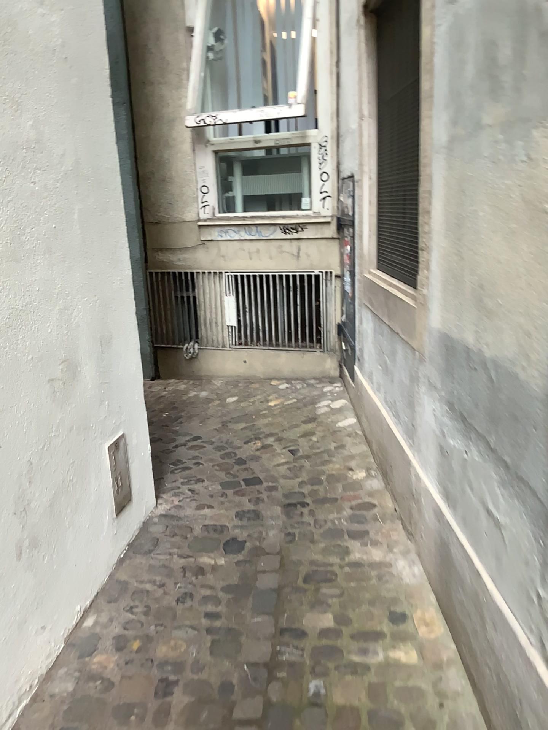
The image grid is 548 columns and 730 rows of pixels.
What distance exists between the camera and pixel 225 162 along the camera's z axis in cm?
468

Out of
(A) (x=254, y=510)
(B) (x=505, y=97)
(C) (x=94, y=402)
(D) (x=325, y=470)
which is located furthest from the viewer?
(D) (x=325, y=470)

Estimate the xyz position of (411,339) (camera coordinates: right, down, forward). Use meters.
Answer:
(0.53, -0.07, 2.33)

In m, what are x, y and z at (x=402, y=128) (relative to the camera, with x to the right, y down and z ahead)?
(0.57, -1.00, 2.66)

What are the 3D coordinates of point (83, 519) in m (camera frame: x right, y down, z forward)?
(-0.67, 0.57, 2.13)

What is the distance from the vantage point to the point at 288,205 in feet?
15.5

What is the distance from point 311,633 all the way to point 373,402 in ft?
4.42

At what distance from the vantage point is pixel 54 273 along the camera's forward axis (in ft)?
6.33

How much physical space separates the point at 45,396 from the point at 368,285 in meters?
1.84

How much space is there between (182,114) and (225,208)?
774mm

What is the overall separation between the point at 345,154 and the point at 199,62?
4.10 ft

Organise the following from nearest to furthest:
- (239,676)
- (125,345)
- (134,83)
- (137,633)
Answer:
(239,676)
(137,633)
(125,345)
(134,83)

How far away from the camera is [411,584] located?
219 centimetres

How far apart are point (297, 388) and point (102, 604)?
2.43 metres

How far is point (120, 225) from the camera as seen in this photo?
8.13 ft

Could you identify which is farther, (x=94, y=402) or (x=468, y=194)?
(x=94, y=402)

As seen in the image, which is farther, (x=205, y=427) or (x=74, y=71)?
(x=205, y=427)

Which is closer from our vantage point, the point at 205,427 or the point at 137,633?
the point at 137,633

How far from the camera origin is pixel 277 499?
286 centimetres

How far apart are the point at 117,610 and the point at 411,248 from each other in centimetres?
181

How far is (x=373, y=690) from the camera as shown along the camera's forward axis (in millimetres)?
1784

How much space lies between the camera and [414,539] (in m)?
2.36

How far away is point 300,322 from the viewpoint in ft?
15.0
